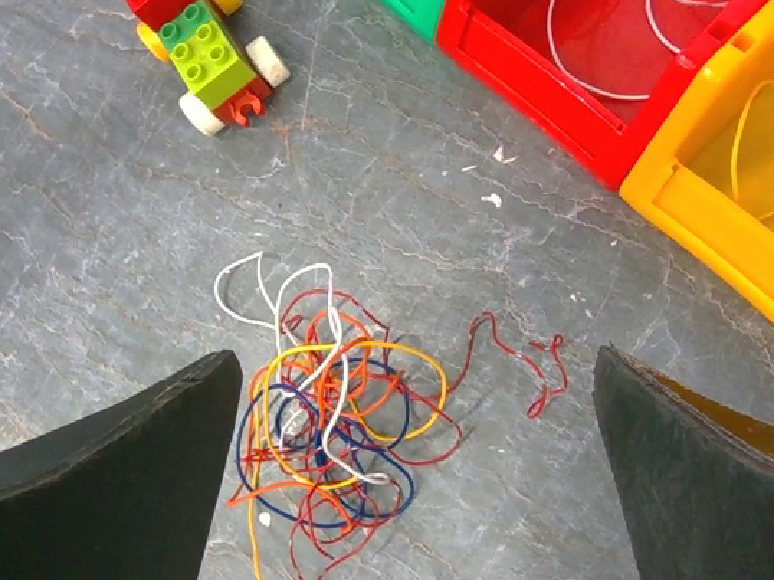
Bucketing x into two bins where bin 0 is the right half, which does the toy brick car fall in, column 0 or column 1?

Column 1

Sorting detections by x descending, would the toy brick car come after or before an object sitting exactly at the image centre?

After

